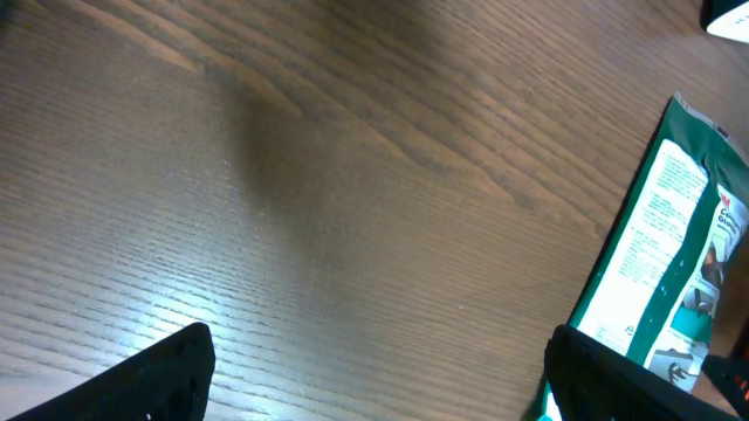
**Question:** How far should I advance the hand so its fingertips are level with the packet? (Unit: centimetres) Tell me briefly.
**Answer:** 17.8 cm more.

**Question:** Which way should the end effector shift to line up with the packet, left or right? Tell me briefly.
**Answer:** Right, as far as I can tell.

